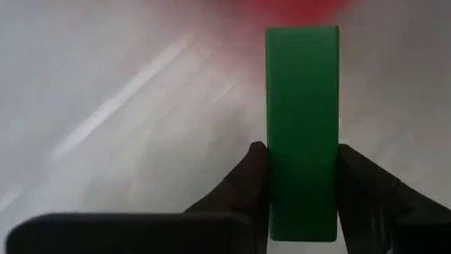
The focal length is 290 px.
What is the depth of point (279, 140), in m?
0.097
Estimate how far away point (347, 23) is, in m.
0.204
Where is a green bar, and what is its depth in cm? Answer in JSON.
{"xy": [302, 48], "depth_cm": 9.5}
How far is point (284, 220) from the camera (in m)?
0.095
